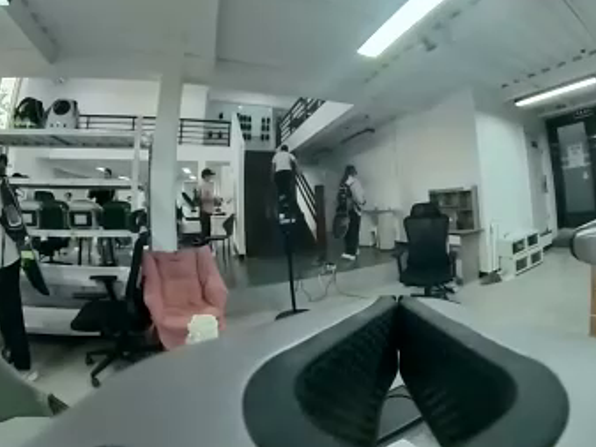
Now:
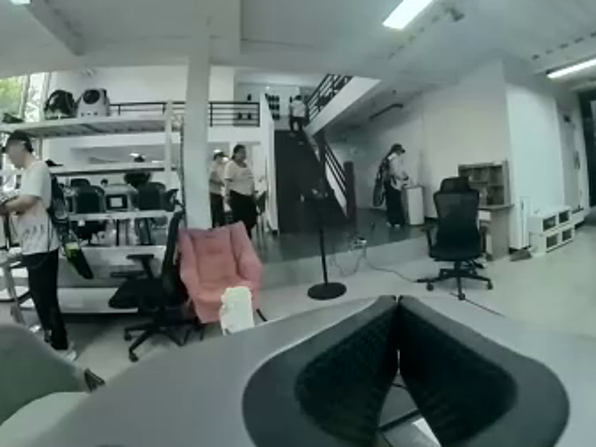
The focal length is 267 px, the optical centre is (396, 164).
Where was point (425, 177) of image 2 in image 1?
[396, 202]
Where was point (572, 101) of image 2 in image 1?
[539, 128]
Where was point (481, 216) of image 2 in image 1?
[452, 241]
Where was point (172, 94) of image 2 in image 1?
[143, 109]
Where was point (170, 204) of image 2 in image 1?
[135, 224]
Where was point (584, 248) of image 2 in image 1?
[553, 270]
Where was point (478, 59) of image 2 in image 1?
[449, 87]
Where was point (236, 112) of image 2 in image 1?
[206, 130]
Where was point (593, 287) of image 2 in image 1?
[563, 308]
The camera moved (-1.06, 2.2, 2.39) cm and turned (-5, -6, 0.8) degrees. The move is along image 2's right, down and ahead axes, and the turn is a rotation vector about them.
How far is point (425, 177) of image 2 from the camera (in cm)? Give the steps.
In image 1: (396, 202)
Lens distortion: small
Corrected for the turn = (396, 202) rotated by (5, 6, -0.8) degrees = (424, 178)
Shift in x = 424 - 425 = -1 px, too small to triangulate
Depth by eye ≈ 488.6 cm
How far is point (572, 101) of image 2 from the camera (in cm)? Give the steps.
In image 1: (539, 128)
Lens distortion: too large to triangulate
Depth by eye ≈ 465.4 cm
